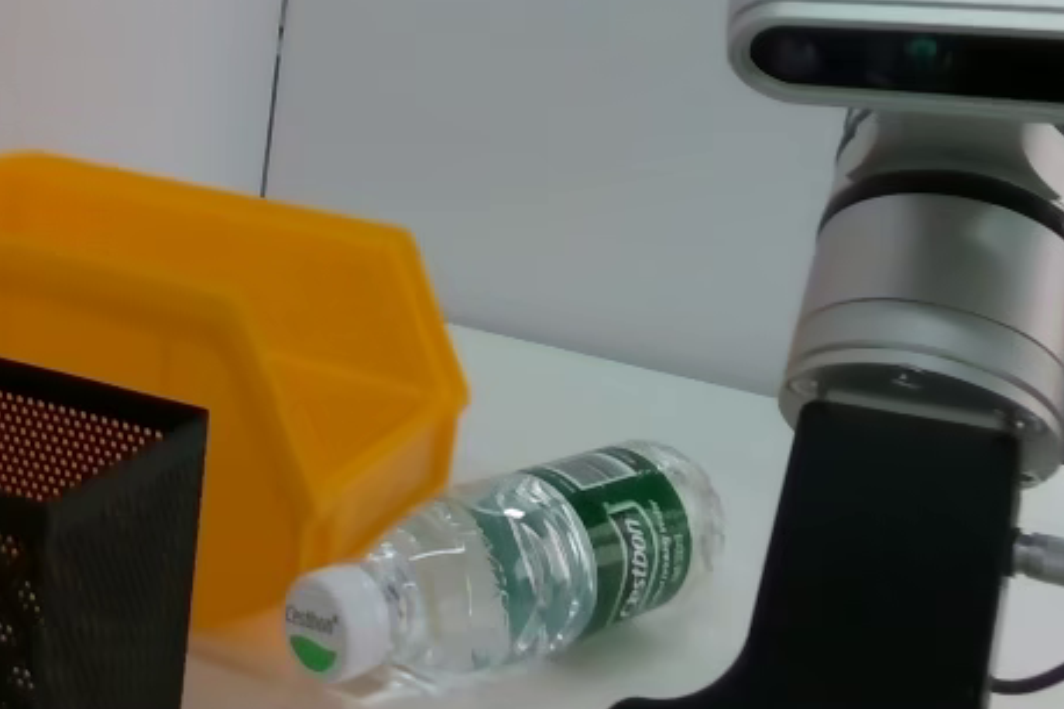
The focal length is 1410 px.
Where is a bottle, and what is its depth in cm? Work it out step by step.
Pixel: (500, 566)
Edge pixels: (478, 482), (527, 662)
Span in the image = √((527 - 478)² + (662 - 482)²) = 187 px
True span ≈ 5.8 cm
Distance from the camera = focal length · true span / span in the image = 1410 · 5.8 / 187 = 43.7 cm
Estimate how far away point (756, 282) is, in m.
0.838
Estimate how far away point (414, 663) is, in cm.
43.2
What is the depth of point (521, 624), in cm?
44.0
